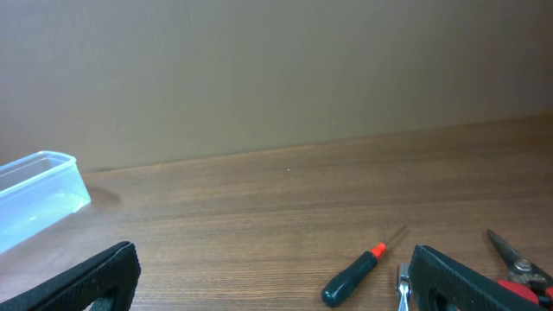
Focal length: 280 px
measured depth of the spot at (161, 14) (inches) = 21
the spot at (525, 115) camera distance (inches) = 22
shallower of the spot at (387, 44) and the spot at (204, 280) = spot at (204, 280)
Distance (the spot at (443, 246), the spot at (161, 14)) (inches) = 24
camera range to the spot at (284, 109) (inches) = 24
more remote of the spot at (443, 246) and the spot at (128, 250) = spot at (443, 246)
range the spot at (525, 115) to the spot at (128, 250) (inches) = 29
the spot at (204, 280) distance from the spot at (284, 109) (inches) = 15
